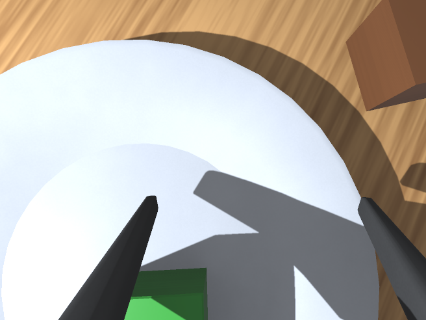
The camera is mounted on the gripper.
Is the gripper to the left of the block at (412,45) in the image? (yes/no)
Yes

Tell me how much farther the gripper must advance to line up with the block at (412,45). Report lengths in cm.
Roughly 3.5 cm

